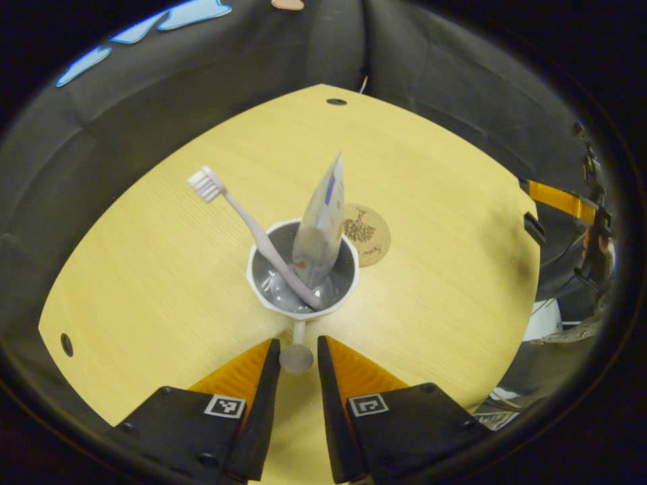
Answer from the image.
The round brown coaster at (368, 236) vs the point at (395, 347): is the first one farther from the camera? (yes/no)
Yes.

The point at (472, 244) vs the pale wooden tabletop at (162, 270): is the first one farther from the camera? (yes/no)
Yes.

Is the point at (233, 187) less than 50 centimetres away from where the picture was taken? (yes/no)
Yes.

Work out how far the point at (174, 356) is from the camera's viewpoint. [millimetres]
200 millimetres from the camera.

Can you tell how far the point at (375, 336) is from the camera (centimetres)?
I'd estimate 23.2 centimetres.

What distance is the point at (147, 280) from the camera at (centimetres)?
24.2 centimetres, roughly.

